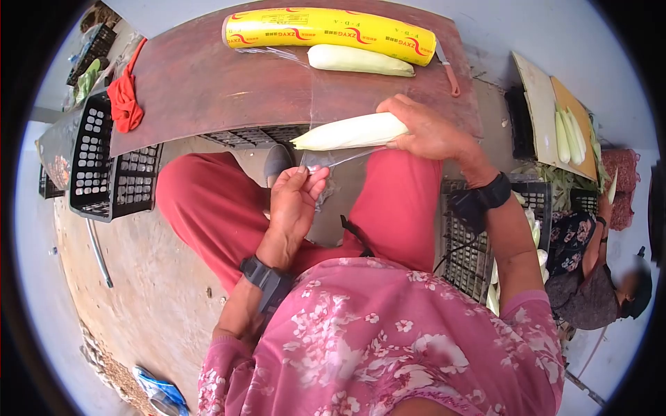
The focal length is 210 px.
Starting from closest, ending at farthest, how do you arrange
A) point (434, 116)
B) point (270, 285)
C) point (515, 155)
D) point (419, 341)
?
point (419, 341) < point (434, 116) < point (270, 285) < point (515, 155)

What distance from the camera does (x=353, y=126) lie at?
30.4 cm

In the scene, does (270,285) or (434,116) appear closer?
(434,116)

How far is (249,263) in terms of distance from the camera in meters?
0.293

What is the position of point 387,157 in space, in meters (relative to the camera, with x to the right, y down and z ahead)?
(0.078, -0.095, 0.343)

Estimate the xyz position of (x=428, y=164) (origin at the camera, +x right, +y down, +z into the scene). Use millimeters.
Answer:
(143, -81, 323)

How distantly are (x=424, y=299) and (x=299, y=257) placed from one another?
0.237 m

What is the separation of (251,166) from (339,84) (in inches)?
15.86

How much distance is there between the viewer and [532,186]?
1.789 ft

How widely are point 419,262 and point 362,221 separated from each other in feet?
0.439

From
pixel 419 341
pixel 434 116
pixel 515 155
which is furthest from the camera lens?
pixel 515 155

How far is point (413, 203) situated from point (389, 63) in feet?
0.892

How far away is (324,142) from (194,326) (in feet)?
3.152

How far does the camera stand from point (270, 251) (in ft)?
0.970

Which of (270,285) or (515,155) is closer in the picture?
(270,285)

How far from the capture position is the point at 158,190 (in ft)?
0.721

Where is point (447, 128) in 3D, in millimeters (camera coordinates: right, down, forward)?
(130, -105, 221)

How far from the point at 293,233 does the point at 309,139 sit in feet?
0.487

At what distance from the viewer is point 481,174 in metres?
0.225

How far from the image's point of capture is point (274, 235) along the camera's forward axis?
296 mm

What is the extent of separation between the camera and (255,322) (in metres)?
0.282

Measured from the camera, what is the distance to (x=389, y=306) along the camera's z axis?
20.7 cm

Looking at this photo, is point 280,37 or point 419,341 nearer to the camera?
point 419,341
